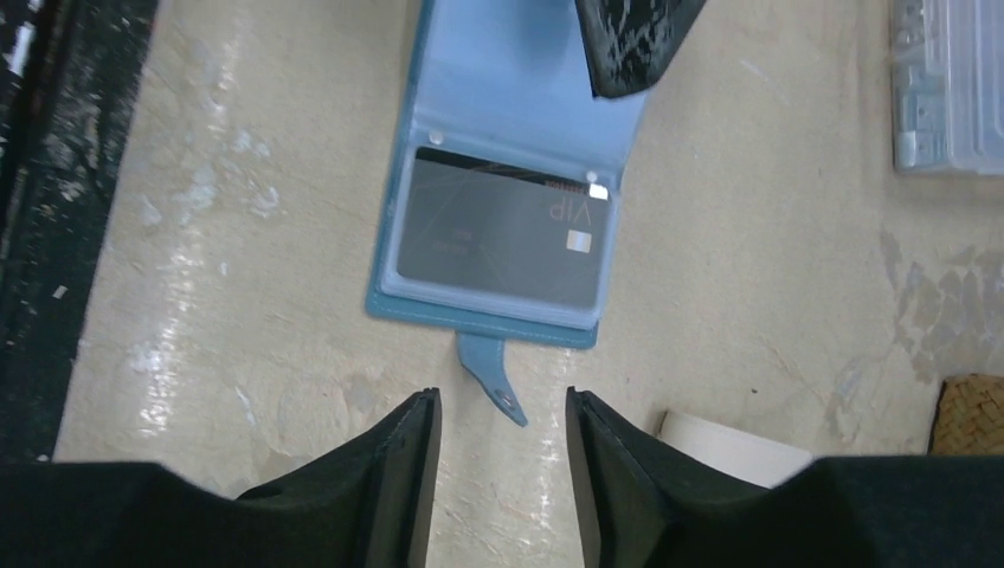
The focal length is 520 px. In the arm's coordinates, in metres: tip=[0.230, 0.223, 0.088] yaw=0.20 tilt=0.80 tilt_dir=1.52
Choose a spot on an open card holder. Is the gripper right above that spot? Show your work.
Open card holder: at (499, 108)
Going straight down, the gripper lands at: (455, 377)
Gap right in the image ≈ 0.015 m
Gap up in the image ≈ 0.115 m
Image right, in the arm's axes = (cos(yaw), sin(yaw)) = (cos(0.20), sin(0.20)) = (0.980, 0.199)
Image up, in the arm's axes = (-sin(yaw), cos(yaw)) = (-0.199, 0.980)
Move = gap right · image right + gap up · image up = 0.015 · (0.980, 0.199) + 0.115 · (-0.199, 0.980) = (-0.008, 0.116) m
Target = tip + move = (0.230, 0.223) + (-0.008, 0.116) = (0.222, 0.339) m
Length of the move = √((-0.008)² + 0.116²) = 0.116 m
Lined up (within 0.02 m)? 0.116 ≥ 0.02, so no
